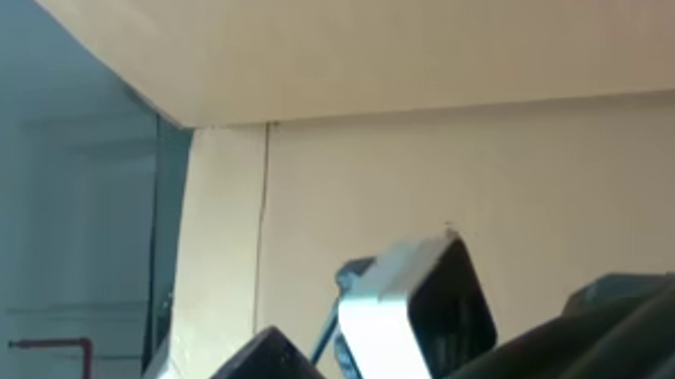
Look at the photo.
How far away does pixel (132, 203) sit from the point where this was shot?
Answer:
363.8 cm
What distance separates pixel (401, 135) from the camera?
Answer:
114.4 cm
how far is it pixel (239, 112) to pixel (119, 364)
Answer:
271.6 cm
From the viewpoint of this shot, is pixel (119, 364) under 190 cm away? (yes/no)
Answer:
no
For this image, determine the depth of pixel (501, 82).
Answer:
94.3 cm
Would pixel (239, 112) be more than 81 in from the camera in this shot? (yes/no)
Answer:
no
